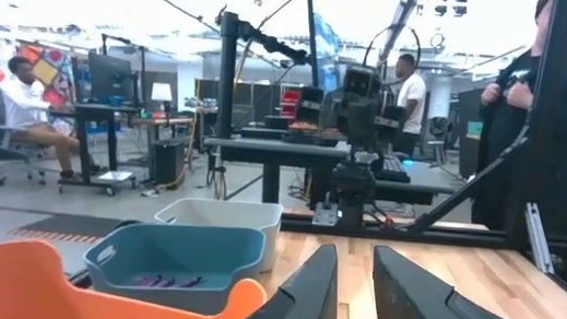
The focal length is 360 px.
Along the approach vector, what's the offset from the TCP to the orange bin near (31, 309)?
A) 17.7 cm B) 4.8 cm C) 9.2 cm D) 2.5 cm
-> A)
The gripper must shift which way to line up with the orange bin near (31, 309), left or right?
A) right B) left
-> B)
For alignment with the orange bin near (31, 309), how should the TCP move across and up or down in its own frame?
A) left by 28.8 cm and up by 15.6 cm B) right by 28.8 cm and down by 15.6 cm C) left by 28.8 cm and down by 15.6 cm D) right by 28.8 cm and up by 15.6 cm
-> C)
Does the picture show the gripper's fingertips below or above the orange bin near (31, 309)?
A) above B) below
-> A)
